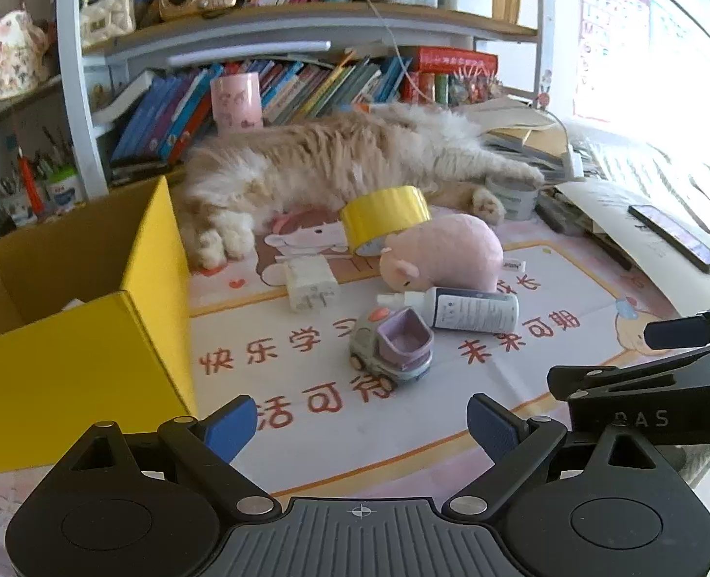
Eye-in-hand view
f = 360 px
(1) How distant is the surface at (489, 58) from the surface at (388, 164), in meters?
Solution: Approx. 0.502 m
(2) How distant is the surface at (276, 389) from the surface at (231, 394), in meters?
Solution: Approx. 0.033 m
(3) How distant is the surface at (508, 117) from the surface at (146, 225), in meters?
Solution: Approx. 0.612 m
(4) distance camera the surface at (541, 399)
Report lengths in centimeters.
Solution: Approx. 22.8 cm
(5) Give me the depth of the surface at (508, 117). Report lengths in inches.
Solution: Approx. 22.4 in
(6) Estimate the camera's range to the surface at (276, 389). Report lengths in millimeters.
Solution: Approx. 245 mm
